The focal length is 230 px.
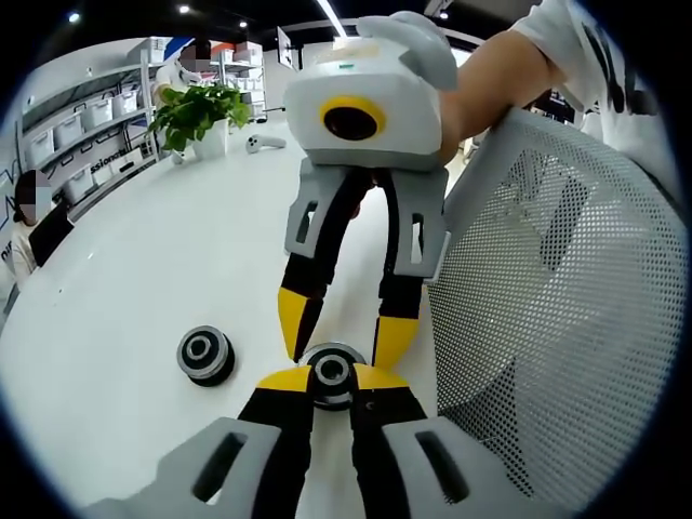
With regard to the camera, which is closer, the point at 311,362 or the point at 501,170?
the point at 311,362

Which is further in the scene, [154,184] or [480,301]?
[154,184]

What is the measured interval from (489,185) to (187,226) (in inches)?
15.47

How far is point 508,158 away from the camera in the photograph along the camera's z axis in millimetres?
159

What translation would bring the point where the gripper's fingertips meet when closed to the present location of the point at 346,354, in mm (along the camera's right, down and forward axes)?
(-1, -3, 16)

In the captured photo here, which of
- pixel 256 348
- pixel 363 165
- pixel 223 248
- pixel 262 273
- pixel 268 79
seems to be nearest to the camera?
pixel 363 165

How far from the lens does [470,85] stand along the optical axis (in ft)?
0.447

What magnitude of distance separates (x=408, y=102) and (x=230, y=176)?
0.475 metres

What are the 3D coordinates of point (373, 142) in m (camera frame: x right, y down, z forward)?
(0.015, -0.055, 0.094)

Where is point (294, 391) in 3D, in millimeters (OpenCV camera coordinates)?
(-19, 54, 83)

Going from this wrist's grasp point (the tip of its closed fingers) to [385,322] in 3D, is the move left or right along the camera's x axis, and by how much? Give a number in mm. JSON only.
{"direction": "right", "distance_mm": 20}

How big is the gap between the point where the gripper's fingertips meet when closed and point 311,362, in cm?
2.4

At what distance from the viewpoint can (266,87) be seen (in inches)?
139.49

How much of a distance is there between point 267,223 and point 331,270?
6.58 inches

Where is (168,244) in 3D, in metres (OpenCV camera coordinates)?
(-0.242, -0.025, 0.252)

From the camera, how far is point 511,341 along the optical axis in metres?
0.122

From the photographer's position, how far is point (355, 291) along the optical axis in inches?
7.62

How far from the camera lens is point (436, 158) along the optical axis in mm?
100

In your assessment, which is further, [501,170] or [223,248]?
[223,248]

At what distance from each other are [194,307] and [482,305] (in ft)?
0.822

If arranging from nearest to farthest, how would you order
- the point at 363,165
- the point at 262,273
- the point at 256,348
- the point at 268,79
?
the point at 363,165 → the point at 256,348 → the point at 262,273 → the point at 268,79

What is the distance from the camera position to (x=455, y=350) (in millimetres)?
159

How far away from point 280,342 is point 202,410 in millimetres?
79

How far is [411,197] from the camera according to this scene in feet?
0.377

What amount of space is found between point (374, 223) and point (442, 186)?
164 millimetres

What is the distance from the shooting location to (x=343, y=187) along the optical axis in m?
0.130

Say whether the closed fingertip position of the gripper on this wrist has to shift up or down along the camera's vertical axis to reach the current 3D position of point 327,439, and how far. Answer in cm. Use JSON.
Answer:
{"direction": "down", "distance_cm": 4.4}
